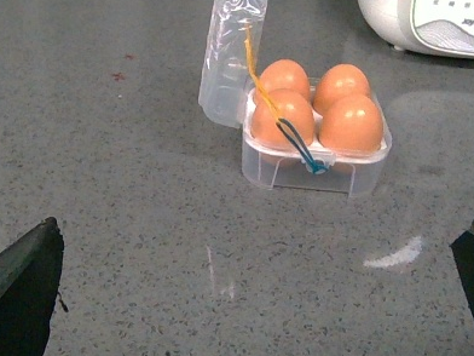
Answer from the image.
**Question:** I need to know whether the egg located at (344, 79) is less than 12 centimetres from the hand's fingertips. Reply YES or NO.
**Answer:** NO.

